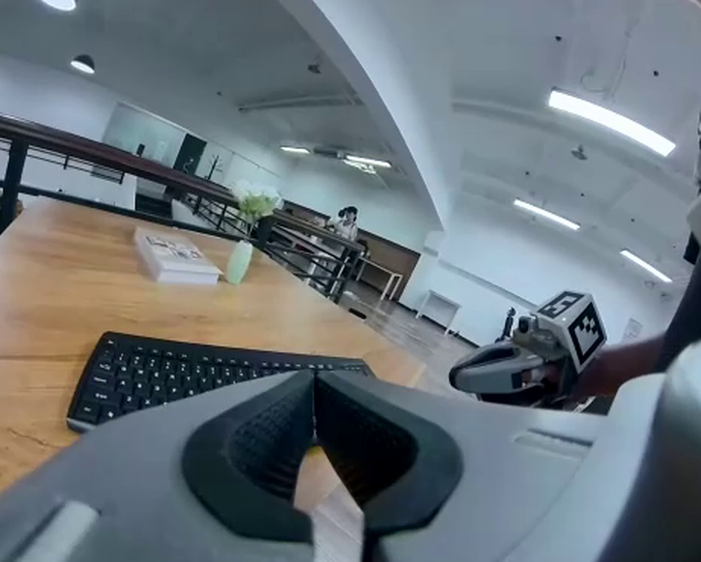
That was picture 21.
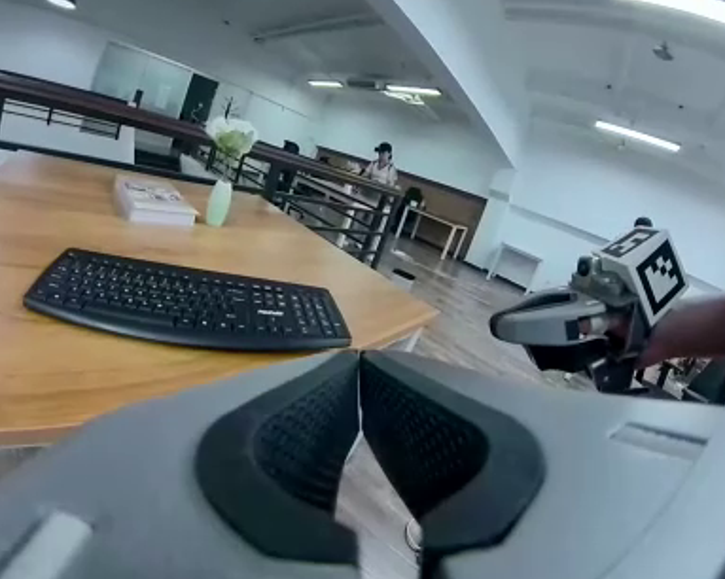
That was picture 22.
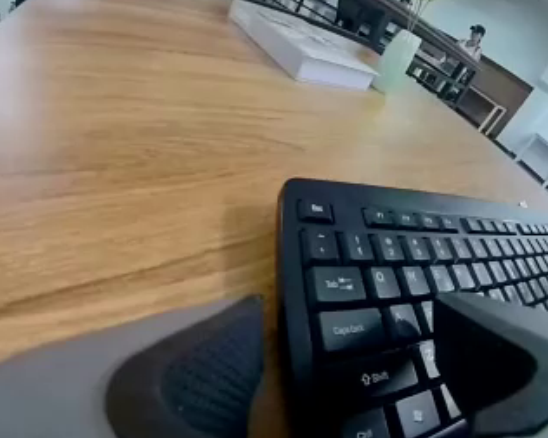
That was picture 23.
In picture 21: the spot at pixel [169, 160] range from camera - 14 feet
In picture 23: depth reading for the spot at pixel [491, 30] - 10 feet
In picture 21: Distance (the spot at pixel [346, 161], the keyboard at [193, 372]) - 19 feet
